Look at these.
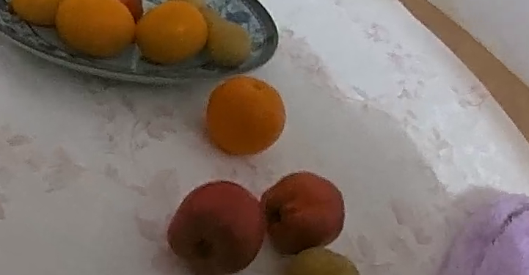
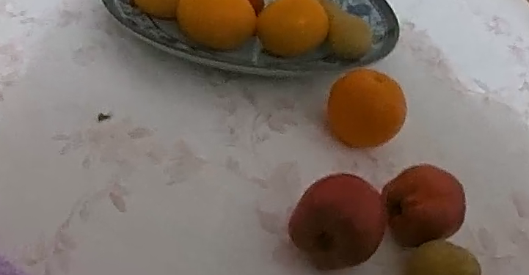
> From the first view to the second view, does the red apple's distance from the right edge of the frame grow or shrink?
shrink
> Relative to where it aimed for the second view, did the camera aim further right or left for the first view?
right
